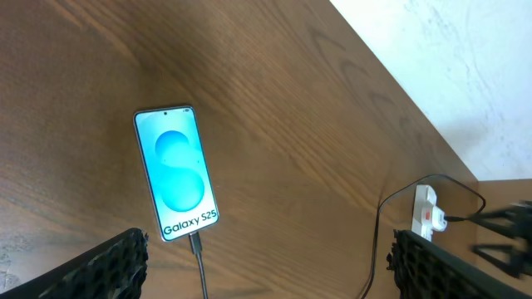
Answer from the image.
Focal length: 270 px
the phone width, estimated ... 6.7 centimetres
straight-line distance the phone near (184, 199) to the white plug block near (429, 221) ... 55.2 centimetres
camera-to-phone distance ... 31.0 centimetres
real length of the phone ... 14.5 centimetres
